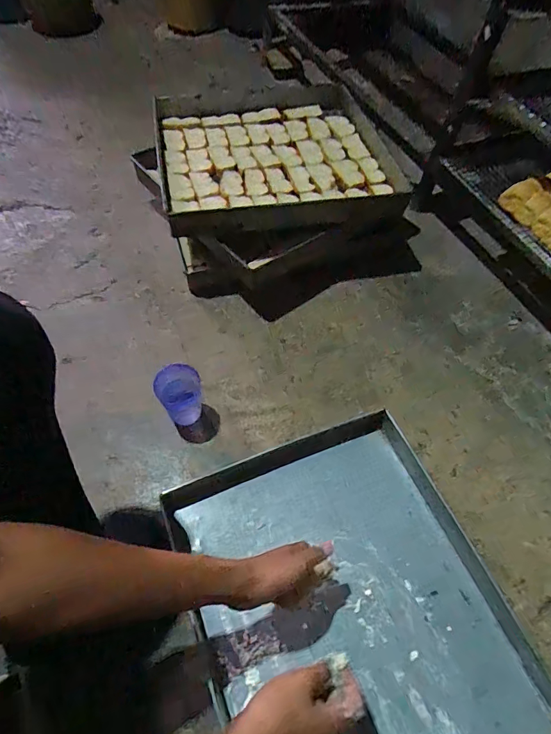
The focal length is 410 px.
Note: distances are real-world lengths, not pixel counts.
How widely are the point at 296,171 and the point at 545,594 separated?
0.935 meters

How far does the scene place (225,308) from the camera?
35.56 inches

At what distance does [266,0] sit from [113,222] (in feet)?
3.370

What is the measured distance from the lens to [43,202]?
3.657 feet

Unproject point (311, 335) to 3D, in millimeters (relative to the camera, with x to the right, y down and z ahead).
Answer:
(75, -67, 877)

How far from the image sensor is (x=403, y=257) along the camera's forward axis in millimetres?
1085

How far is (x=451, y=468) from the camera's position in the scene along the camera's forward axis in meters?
0.744

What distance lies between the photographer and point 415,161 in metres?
1.058

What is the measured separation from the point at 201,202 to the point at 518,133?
30.02 inches

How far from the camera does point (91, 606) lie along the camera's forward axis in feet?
1.152

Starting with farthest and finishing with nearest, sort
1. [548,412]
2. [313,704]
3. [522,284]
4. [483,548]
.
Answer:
[522,284] → [548,412] → [483,548] → [313,704]

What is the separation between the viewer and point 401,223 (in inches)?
40.63

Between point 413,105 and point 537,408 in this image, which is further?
point 413,105

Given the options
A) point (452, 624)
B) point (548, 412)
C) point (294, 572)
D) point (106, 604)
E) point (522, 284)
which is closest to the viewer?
point (106, 604)

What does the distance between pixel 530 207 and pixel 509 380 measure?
35.4 cm

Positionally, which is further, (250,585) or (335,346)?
(335,346)

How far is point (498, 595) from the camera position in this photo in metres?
0.629

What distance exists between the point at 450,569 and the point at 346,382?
0.359 m

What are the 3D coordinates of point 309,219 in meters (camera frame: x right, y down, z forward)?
(0.069, -0.304, 0.852)

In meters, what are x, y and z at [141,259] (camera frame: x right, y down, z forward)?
(-0.322, -0.260, 1.001)

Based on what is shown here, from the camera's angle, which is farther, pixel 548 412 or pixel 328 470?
pixel 548 412

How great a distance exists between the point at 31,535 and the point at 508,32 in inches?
44.00

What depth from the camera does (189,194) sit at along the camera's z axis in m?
0.876
